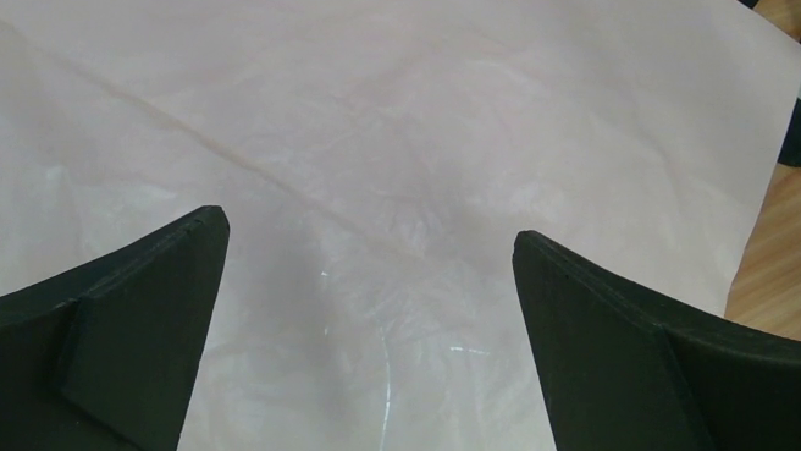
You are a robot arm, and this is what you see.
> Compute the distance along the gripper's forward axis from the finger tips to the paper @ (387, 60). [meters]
About 0.189 m along the axis.
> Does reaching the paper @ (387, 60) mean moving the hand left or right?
The paper @ (387, 60)? right.
